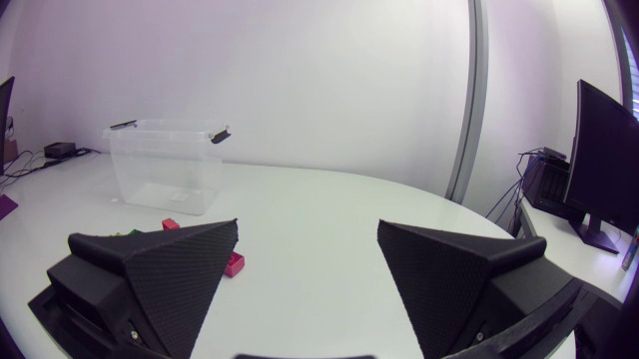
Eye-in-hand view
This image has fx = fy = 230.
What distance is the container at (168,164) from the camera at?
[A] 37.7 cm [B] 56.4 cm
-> [A]
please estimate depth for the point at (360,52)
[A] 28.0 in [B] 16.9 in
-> [A]
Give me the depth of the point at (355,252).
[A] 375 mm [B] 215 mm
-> [A]
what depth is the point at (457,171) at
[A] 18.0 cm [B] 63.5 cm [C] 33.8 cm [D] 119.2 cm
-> [B]
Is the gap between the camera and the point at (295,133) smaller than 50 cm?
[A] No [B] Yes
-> [A]
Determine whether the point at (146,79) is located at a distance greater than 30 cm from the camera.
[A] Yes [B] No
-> [A]
